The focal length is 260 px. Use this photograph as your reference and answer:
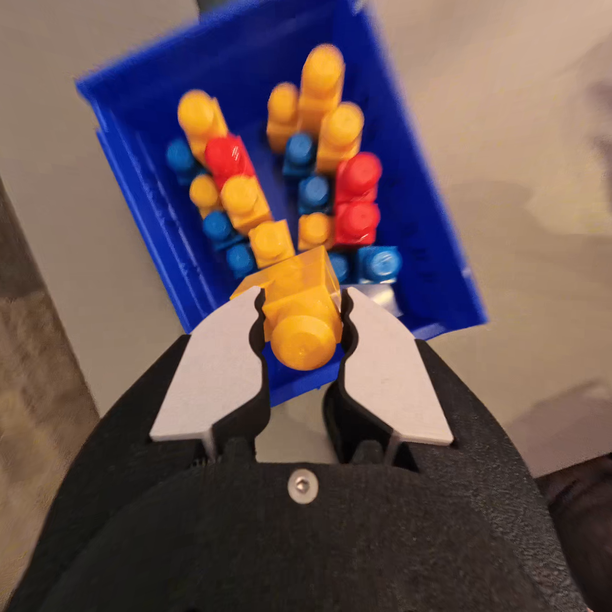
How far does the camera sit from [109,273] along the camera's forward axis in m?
0.292

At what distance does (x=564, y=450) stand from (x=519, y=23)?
1.571 ft

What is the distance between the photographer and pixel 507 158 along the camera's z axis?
0.284 m

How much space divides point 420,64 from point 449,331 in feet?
0.942

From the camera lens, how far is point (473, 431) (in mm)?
64

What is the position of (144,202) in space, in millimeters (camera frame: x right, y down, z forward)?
(-127, -81, 202)

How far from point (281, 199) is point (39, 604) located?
0.974ft

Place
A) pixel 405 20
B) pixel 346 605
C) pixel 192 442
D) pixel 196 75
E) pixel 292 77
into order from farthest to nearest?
1. pixel 405 20
2. pixel 292 77
3. pixel 196 75
4. pixel 192 442
5. pixel 346 605

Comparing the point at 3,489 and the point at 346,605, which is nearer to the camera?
the point at 346,605

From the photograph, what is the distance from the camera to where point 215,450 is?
64 millimetres

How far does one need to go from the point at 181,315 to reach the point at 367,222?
0.157 meters

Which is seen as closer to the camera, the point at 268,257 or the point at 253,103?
the point at 268,257

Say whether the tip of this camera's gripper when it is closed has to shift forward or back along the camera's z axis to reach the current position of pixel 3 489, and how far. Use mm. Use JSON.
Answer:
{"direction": "forward", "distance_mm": 912}

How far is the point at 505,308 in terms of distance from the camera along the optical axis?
0.295m

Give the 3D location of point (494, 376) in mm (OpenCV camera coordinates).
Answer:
(220, 82, 299)

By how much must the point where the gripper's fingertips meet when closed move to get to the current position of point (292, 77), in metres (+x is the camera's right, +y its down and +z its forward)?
(-0.012, -0.210, 0.100)

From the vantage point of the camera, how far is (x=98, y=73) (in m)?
0.181

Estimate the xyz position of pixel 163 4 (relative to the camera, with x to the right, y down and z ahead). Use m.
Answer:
(-0.152, -0.322, 0.274)

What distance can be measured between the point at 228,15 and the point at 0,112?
0.299 m

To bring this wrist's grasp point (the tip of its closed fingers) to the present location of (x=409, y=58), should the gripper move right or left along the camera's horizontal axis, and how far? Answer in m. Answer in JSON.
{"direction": "right", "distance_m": 0.113}

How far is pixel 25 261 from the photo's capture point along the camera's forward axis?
1.014m

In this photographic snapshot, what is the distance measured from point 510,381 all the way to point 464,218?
196mm

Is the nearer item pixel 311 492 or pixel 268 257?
pixel 311 492

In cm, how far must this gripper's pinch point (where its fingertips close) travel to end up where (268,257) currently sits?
6.8

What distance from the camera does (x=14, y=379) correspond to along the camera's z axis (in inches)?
40.82

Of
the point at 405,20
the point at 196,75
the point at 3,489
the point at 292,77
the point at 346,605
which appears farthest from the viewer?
the point at 3,489

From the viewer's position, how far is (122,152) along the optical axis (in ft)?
0.660
